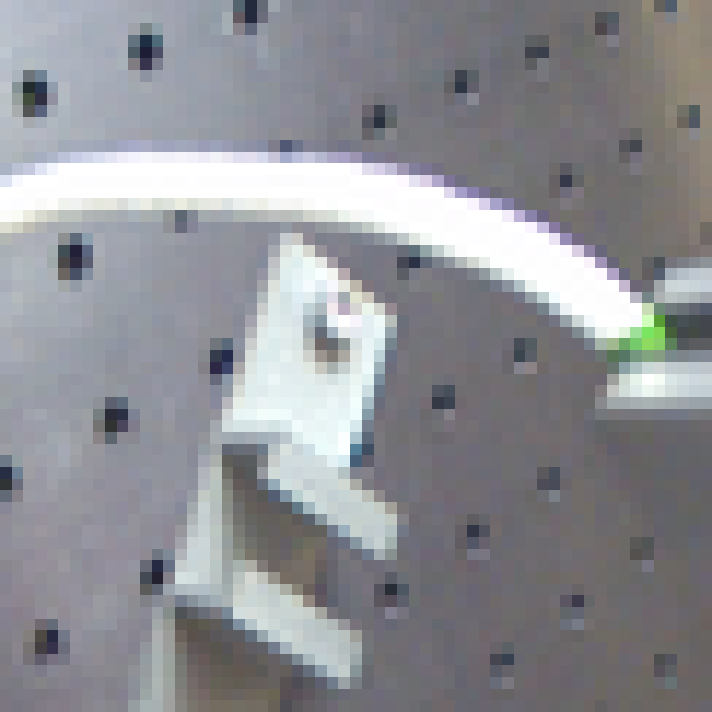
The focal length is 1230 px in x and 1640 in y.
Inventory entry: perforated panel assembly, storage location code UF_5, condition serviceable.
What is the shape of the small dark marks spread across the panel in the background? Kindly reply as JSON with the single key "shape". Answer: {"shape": "round"}
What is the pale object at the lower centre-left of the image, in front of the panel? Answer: A metal bracket
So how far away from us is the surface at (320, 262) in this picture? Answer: Approx. 25.5 cm
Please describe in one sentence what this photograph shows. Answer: A blurry view shows a thick white cable or tube with a green tip curving across a grey perforated panel, above a pale metal bracket with projecting tabs, with part of a gripper at the right edge.
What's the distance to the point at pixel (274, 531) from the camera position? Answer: Approx. 24.7 cm
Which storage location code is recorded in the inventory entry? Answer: UF_5
